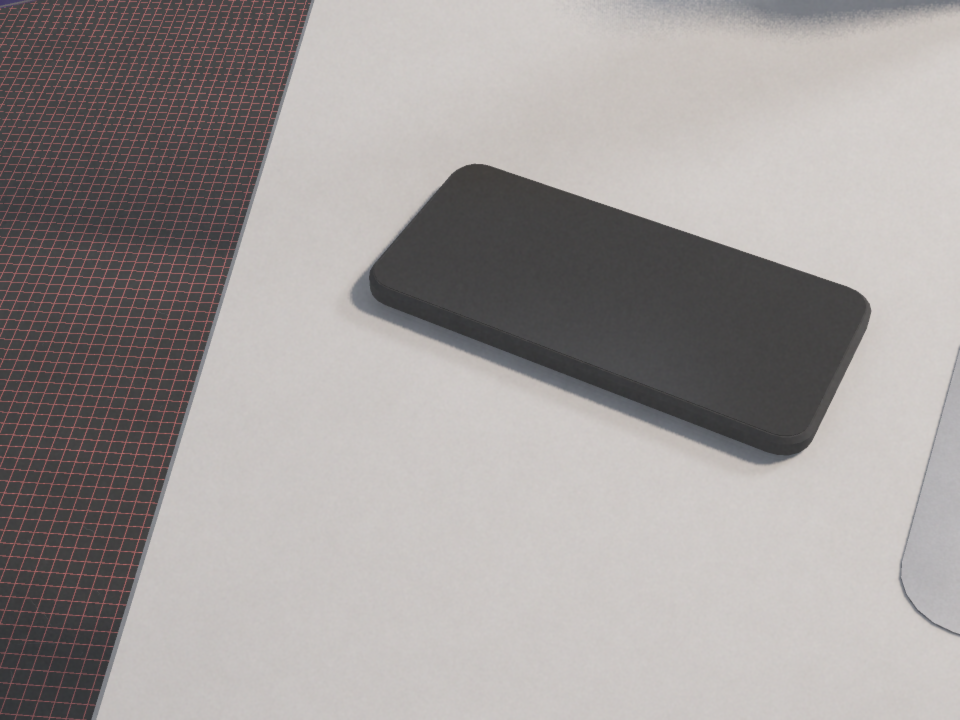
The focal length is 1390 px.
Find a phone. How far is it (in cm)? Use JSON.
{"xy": [627, 305], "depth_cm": 44.6}
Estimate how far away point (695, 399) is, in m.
0.419
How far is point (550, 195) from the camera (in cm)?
48.3
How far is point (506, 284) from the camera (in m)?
0.453
